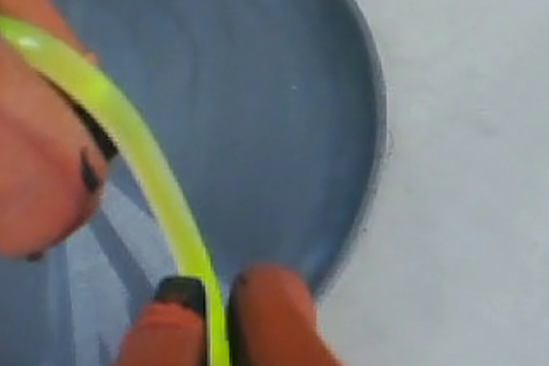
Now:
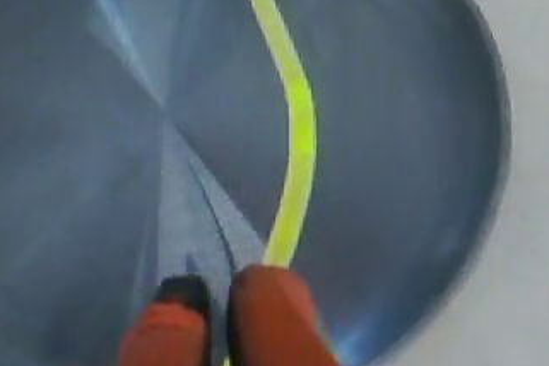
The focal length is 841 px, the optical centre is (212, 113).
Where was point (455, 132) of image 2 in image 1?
[332, 114]
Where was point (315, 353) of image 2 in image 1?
on the gripper
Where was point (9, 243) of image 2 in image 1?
out of view
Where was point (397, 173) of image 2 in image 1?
[281, 161]
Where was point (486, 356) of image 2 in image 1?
[380, 326]
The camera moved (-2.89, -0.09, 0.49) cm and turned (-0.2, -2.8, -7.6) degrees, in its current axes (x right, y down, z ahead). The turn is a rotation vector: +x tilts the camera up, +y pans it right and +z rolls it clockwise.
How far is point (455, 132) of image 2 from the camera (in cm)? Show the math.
Same point in image 1: (332, 114)
Lens distortion: small
Without the rotation = (332, 114) rotated by (0.2, 2.8, 7.6) degrees = (373, 130)
Shift in x = 373 - 455 = -82 px
Pixels from centre = 373 - 212 = 161 px
Depth = (focal length * move right - pixels from centre * move ahead) / shift = (841 * (-2.89) - 161 * 0.49) / (-82) = (-2430.49 - 78.89) / (-82) = -2509.38 / (-82) = 30.6 cm
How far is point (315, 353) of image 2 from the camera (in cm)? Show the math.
Same point in image 1: it moves with the camera, so can't triangulate
Estimated depth ~ 9.4 cm
